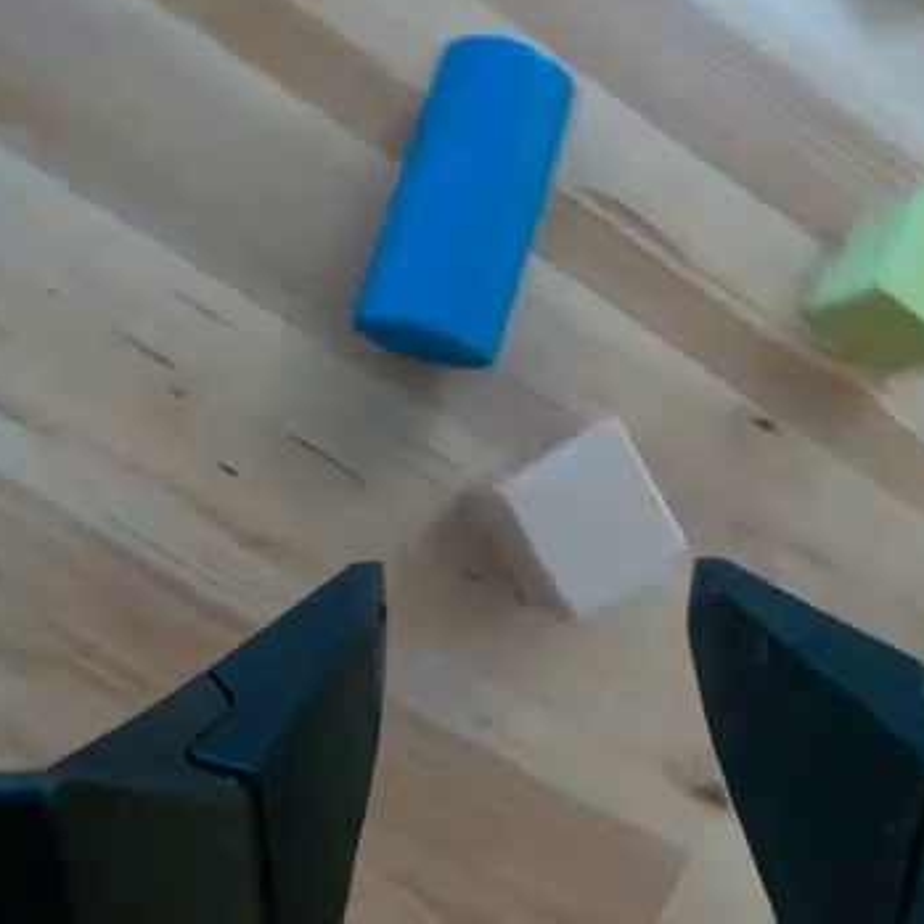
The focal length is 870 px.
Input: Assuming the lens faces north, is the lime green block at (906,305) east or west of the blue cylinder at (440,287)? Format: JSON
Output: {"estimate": "east"}
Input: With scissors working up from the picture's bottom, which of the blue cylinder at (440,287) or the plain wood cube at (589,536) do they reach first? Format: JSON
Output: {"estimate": "the plain wood cube"}
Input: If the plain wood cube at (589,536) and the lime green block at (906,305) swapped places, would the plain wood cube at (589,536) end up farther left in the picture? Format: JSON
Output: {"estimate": "no"}
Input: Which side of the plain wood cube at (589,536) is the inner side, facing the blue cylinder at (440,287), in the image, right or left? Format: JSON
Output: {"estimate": "left"}
